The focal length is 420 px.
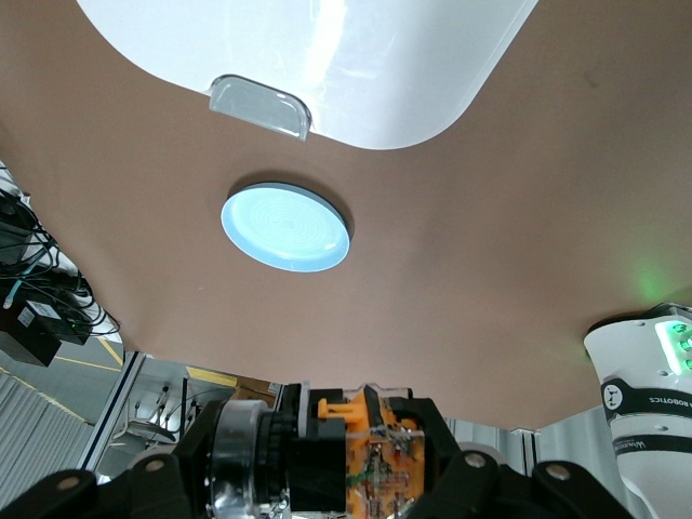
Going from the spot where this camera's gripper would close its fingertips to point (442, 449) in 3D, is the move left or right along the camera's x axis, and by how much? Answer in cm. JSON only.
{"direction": "right", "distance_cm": 3.7}

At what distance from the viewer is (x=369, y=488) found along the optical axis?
123 mm

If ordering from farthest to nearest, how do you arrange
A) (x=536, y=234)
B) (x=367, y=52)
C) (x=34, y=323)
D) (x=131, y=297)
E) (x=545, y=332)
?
(x=34, y=323) > (x=131, y=297) > (x=545, y=332) > (x=536, y=234) > (x=367, y=52)

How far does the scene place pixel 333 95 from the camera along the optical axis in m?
0.251

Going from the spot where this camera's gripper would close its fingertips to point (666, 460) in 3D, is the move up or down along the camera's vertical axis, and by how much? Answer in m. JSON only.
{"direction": "down", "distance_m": 0.201}

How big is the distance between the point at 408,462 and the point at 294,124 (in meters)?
0.214

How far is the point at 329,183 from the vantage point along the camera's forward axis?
52.9 cm

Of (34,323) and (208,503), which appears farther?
(34,323)

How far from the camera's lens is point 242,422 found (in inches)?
5.02

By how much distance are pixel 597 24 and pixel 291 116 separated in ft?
0.879

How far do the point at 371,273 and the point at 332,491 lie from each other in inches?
22.04

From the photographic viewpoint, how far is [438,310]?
74.1 cm

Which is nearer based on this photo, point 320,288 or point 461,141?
point 461,141

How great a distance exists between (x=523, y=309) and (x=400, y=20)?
0.587 metres

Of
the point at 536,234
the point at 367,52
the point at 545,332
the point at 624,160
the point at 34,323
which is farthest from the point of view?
the point at 34,323

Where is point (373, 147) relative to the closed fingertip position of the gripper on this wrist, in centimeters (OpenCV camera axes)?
(2.8, -13.6, 11.5)

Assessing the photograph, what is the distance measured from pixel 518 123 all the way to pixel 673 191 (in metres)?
0.201

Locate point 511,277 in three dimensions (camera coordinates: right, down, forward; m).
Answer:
(0.246, 0.024, 0.627)

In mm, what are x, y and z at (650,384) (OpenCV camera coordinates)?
(428, 174, 587)

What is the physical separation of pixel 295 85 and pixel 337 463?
0.688 feet

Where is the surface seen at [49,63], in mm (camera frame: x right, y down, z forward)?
(-321, -213, 445)

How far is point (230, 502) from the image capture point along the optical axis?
12.0 centimetres

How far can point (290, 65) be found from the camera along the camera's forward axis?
0.786 ft

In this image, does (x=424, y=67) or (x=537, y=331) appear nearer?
(x=424, y=67)

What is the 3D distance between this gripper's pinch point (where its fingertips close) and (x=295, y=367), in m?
0.956

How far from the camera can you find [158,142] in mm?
516

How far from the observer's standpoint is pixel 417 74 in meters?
0.233
